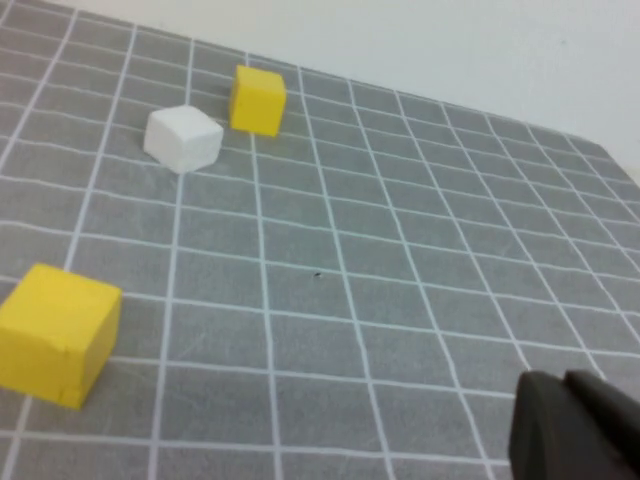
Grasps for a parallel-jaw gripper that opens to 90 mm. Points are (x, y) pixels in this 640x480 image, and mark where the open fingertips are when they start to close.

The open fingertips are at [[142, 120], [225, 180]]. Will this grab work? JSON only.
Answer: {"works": true}

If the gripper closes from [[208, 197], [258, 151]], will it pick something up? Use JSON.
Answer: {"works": false, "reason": "misses"}

